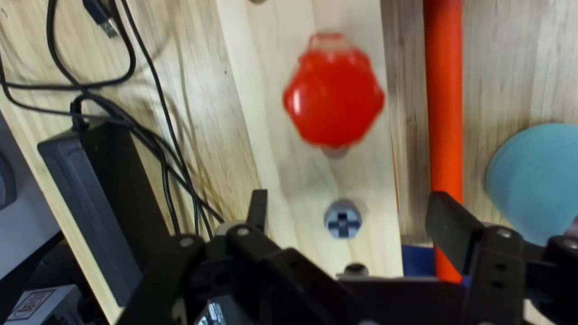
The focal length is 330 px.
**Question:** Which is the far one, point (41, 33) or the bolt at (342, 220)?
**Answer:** Point (41, 33).

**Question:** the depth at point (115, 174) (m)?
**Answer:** 0.28m.

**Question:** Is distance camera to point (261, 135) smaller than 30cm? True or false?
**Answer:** True.

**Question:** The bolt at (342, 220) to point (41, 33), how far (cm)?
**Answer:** 30cm.

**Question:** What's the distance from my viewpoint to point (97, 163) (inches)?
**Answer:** 10in.

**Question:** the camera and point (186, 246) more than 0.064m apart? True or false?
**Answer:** True.

